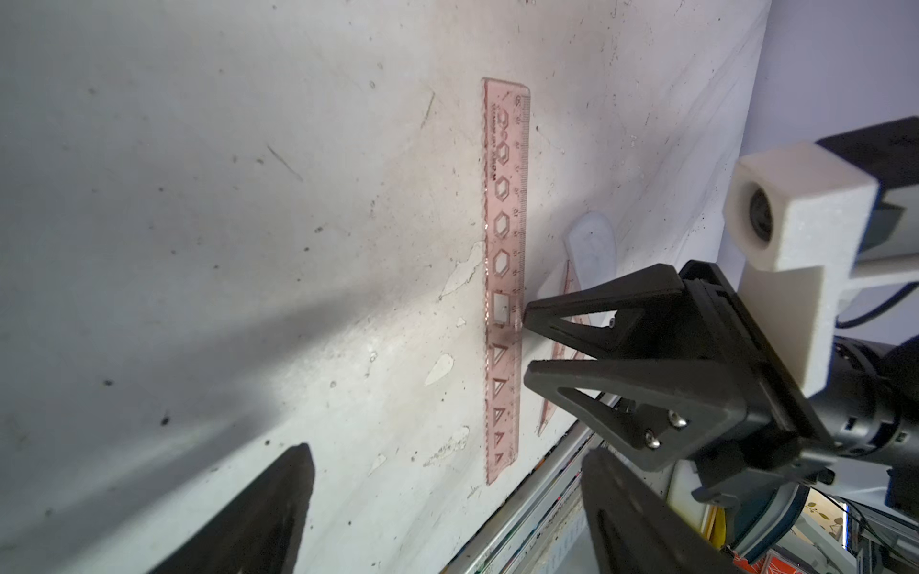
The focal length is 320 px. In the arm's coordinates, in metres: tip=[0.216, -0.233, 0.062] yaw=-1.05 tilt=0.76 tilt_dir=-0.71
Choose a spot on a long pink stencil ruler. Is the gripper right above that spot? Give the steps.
Long pink stencil ruler: at (505, 96)
Where the gripper would land: (372, 394)
Offset right in the image ~ 0.070 m
Offset up in the image ~ 0.113 m
Image right, in the arm's axes = (cos(yaw), sin(yaw)) = (cos(-1.05), sin(-1.05)) = (0.498, -0.867)
Image up, in the arm's axes = (-sin(yaw), cos(yaw)) = (0.867, 0.498)
Move = offset right * image right + offset up * image up = 0.070 * (0.498, -0.867) + 0.113 * (0.867, 0.498) = (0.133, -0.004) m
New position = tip + move = (0.216, -0.233) + (0.133, -0.004) = (0.349, -0.237) m
Distance to move = sqrt(0.133**2 + (-0.004)**2) = 0.133 m
Lined up (within 0.02 m)? 0.133 >= 0.02, so no
